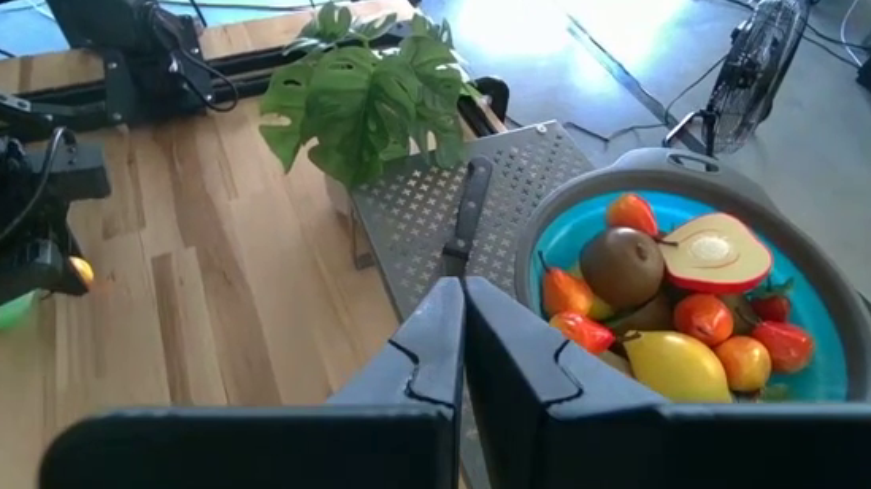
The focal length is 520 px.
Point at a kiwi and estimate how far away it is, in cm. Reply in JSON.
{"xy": [619, 259], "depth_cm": 31.1}
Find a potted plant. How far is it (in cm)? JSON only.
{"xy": [357, 102], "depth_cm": 39.8}
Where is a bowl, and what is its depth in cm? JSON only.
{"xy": [689, 188], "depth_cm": 34.8}
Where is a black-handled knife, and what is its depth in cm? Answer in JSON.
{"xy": [457, 248], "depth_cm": 38.6}
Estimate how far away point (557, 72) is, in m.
2.211
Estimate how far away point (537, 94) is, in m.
2.108
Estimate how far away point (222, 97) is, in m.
0.675
